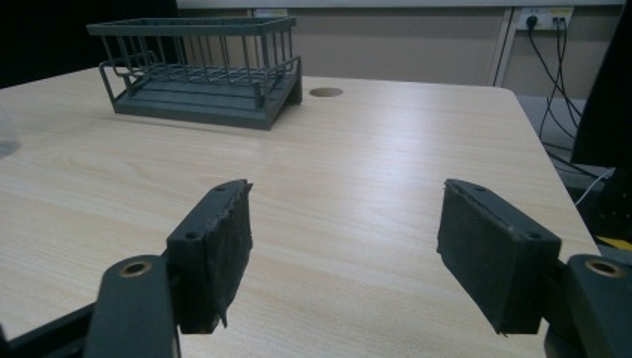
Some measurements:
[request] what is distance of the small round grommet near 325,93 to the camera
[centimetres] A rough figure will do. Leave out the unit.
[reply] 46
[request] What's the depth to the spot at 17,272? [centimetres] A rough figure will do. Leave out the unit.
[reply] 19
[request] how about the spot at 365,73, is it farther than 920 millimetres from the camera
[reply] Yes
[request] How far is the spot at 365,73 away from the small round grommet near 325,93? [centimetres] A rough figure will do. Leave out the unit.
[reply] 139
